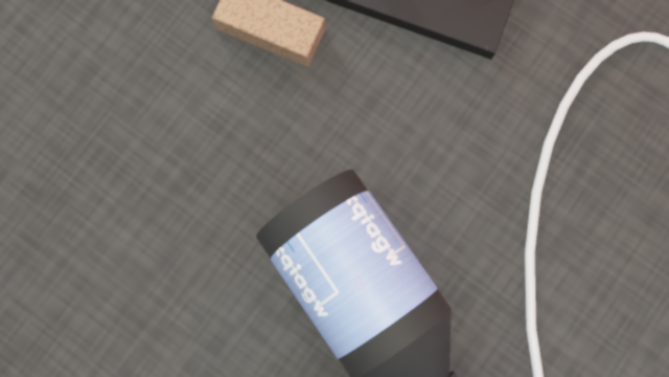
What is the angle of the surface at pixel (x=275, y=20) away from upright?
90 deg
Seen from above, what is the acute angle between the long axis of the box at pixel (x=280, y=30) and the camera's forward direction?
68 deg
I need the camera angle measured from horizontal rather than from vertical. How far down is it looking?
81 deg
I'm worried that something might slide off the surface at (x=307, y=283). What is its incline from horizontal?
46 deg
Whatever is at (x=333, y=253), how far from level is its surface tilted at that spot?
7 deg
